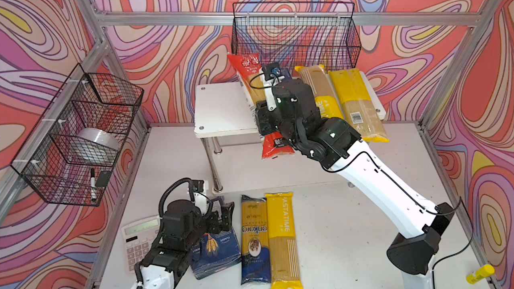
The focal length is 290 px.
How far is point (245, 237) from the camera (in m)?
0.895
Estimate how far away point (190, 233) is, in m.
0.684
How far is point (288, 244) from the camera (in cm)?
88.2
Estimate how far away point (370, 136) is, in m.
0.698
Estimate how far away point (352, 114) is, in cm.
73.8
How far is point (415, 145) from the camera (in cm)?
117.8
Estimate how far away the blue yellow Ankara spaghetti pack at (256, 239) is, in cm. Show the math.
Endpoints: (256, 196), (256, 282)
True size ≈ 26.8 cm
Size in the image = 282 - 196 = 86 px
Depth = focal length × true size / size in the image = 290 × 26.8 / 86 = 90.4 cm
